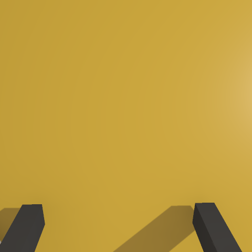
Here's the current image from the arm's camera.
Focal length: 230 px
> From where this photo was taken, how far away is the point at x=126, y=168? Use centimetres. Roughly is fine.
15
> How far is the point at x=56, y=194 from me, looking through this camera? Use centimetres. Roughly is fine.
14
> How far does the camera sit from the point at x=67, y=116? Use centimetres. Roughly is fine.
15
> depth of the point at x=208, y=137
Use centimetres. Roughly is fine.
15
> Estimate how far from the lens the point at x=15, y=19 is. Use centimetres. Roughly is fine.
15
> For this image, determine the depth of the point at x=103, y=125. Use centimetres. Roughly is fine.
15
